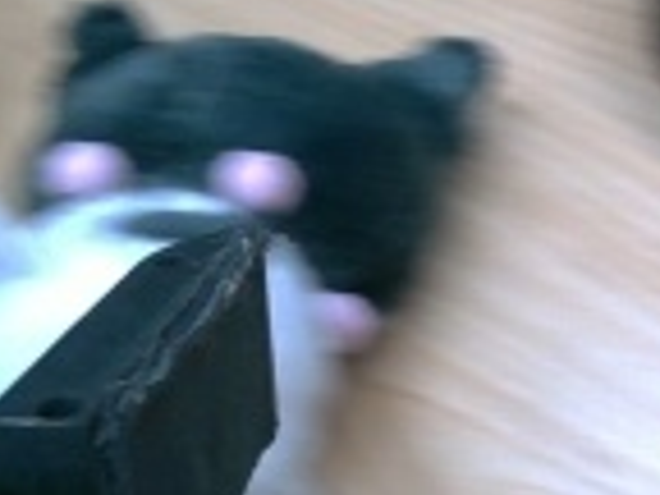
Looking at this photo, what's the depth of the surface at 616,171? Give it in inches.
Around 8.1 inches
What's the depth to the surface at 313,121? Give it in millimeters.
Around 169 millimeters
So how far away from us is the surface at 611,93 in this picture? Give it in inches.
Around 8.9 inches
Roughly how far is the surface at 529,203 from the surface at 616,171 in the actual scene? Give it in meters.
Around 0.020 meters
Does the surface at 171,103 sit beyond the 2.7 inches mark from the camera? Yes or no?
Yes
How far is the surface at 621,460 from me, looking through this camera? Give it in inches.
Around 6.1 inches
